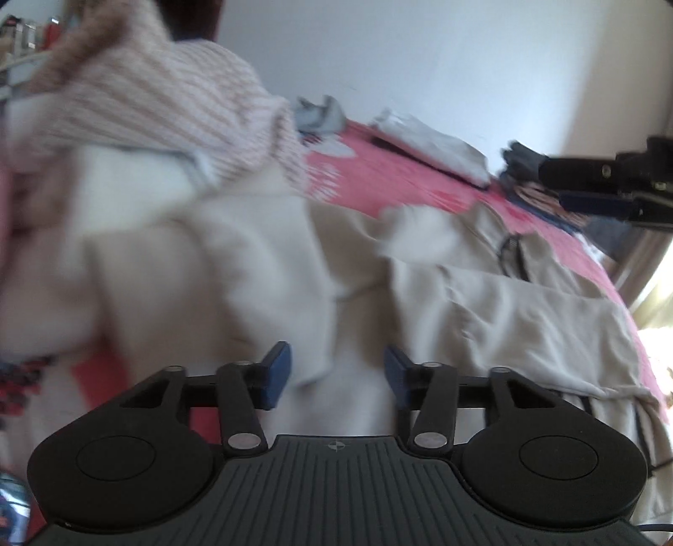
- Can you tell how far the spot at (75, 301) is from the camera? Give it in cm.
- 14.0 centimeters
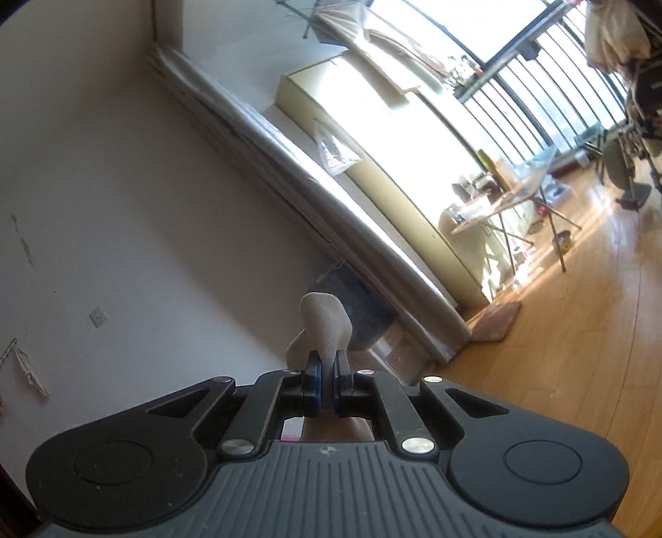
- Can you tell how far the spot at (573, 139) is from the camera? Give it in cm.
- 159.5 centimeters
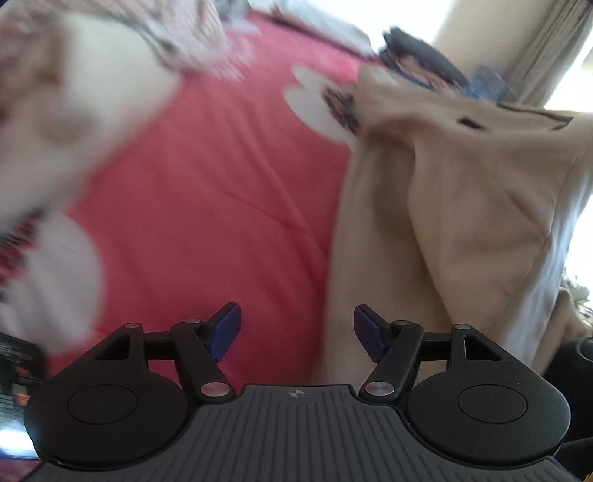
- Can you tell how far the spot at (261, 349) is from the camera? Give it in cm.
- 15.1 centimeters
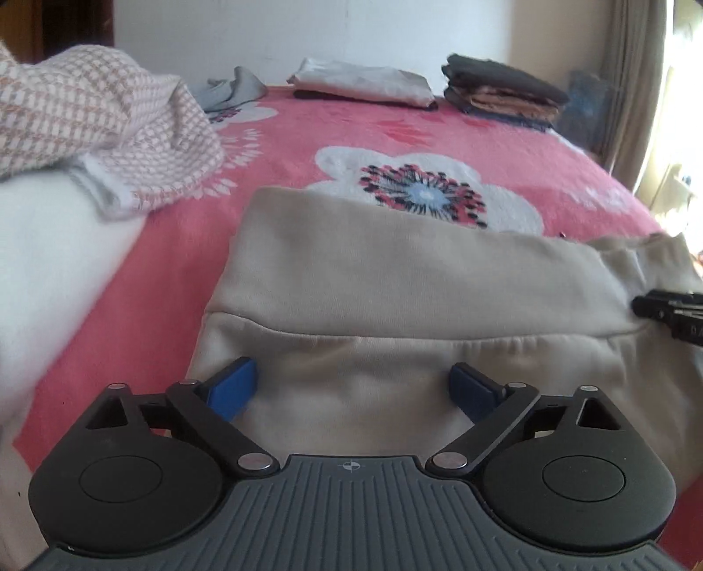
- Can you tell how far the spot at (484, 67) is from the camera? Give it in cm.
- 58.3 centimeters
